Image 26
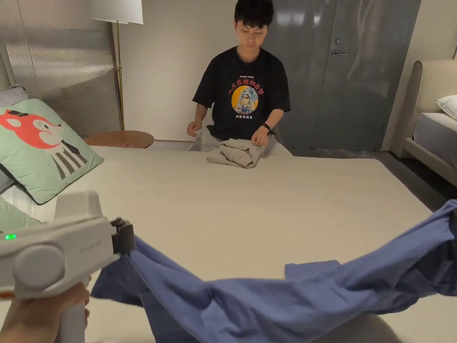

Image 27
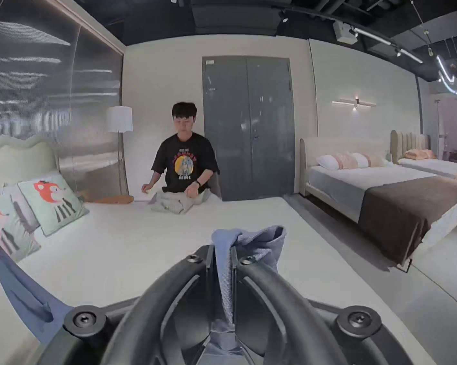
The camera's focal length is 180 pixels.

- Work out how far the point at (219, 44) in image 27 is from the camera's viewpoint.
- The depth is 2.38 m.
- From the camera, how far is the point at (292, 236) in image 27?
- Approximately 0.80 m.
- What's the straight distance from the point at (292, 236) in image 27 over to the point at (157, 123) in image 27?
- The distance is about 2.57 m.
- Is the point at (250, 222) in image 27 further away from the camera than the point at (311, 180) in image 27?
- no
